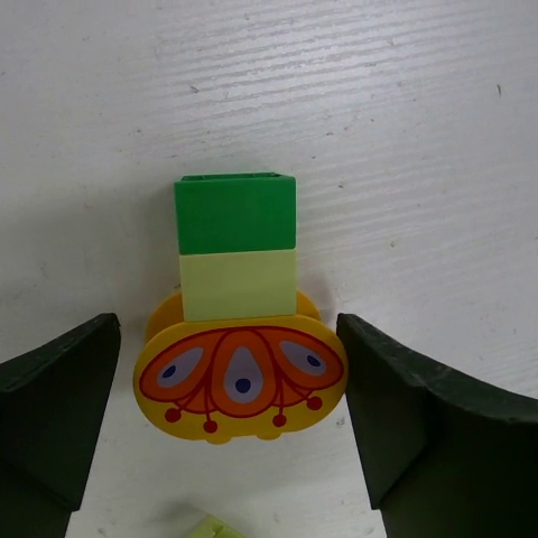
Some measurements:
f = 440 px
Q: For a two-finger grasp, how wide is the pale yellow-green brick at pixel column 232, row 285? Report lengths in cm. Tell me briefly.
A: I'd say 1.8 cm.
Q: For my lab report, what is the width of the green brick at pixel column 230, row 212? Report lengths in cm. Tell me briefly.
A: I'd put it at 2.0 cm.
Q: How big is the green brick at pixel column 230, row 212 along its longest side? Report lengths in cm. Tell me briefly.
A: 3.2 cm or so.
